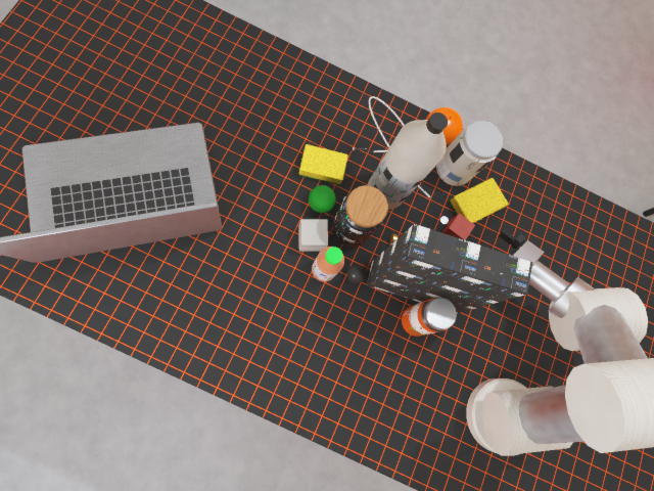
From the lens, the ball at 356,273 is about 0.97 meters away.
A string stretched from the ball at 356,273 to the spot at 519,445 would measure 0.42 meters.
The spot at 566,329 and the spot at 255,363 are 0.58 meters apart.
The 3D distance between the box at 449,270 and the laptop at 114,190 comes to 0.66 meters.
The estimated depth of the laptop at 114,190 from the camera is 0.96 meters.
